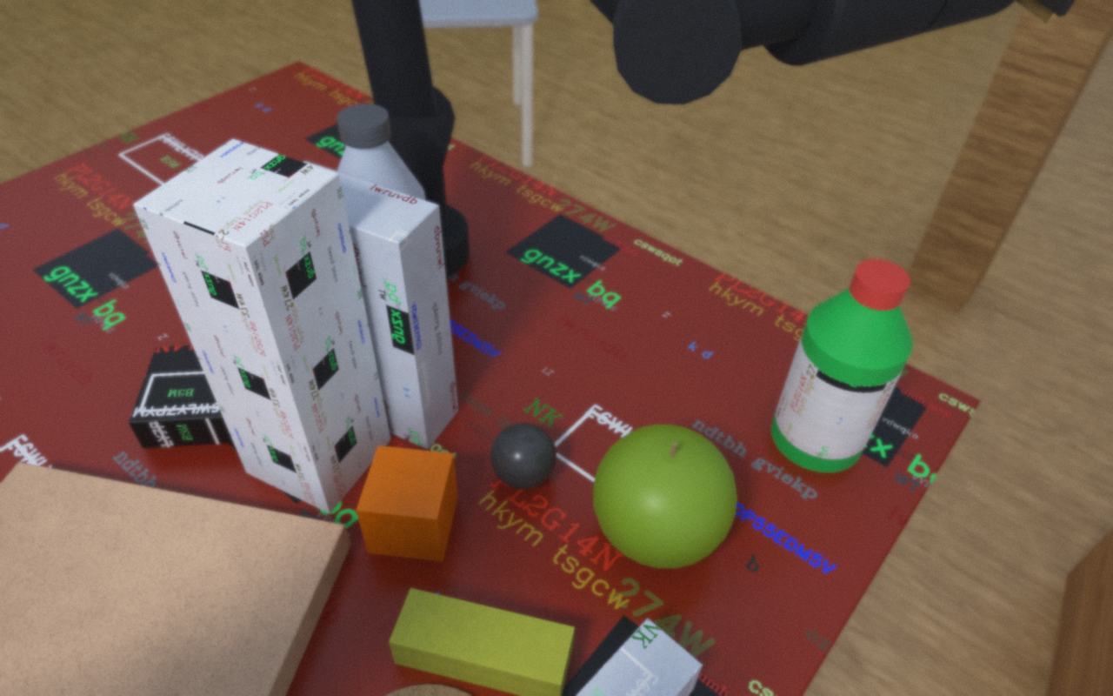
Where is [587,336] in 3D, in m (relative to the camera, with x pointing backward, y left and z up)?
(-0.622, -0.024, 0.009)

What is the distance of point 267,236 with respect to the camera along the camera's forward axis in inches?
14.26

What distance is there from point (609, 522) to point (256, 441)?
0.22 metres

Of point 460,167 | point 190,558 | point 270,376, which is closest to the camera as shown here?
point 270,376

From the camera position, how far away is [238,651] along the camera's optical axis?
41.6 centimetres

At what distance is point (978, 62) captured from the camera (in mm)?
2994

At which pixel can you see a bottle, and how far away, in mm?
(844, 370), 469 mm

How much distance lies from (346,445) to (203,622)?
124mm

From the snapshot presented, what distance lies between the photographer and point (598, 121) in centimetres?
261.5

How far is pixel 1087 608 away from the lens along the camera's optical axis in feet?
4.33

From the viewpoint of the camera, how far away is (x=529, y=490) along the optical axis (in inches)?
20.46

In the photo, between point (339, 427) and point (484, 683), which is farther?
point (339, 427)

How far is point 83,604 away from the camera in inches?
17.01

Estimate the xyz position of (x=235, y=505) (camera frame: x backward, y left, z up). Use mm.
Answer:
(-478, 193, -95)

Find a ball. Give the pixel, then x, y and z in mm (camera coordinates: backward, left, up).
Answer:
(523,456), at (-491, 20, -67)

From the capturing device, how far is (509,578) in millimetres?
475

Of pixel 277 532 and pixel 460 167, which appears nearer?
pixel 277 532

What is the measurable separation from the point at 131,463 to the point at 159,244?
21.0cm

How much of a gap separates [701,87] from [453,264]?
0.33m
